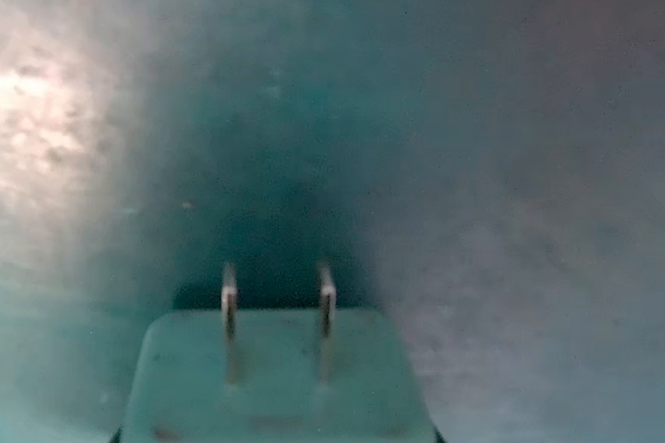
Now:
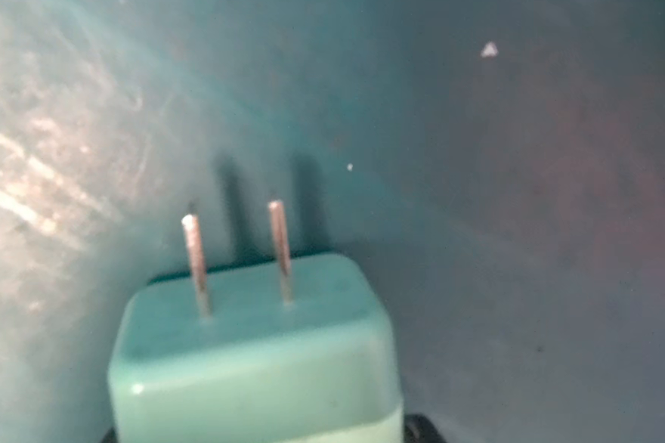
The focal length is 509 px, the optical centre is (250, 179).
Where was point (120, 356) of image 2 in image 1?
moved
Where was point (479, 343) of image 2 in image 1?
[116, 206]
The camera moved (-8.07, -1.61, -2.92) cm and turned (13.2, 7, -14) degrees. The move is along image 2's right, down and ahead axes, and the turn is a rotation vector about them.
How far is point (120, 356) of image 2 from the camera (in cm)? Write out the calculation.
Same point in image 1: it moved, so can't triangulate
Depth ≈ 7.5 cm
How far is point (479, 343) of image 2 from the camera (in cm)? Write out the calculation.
Same point in image 1: (116, 206)
Lens distortion: small, but non-square pixels can throw off triangulation
Depth ≈ 10.5 cm
